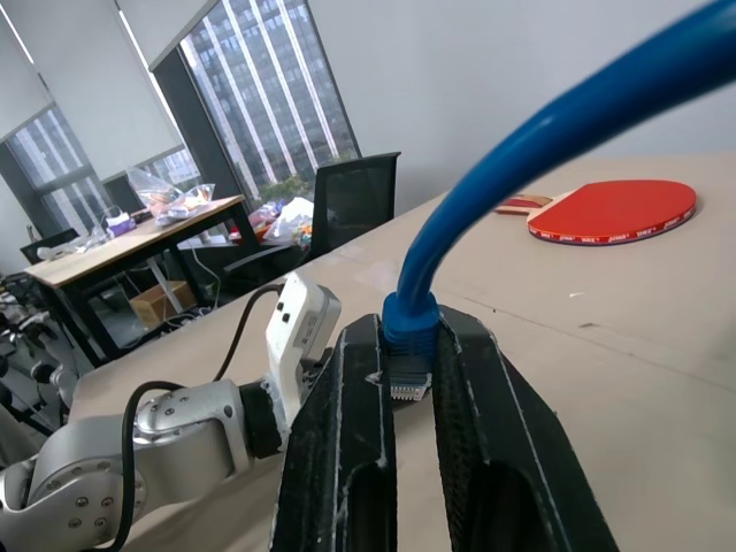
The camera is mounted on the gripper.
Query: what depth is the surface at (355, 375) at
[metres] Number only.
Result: 0.070
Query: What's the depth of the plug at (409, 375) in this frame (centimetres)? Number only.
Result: 8.8
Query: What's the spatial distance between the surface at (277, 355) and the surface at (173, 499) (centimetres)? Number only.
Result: 9.8
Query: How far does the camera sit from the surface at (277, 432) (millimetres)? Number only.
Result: 261
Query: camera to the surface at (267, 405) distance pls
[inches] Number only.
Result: 10.3
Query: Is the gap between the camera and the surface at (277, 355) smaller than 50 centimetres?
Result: yes
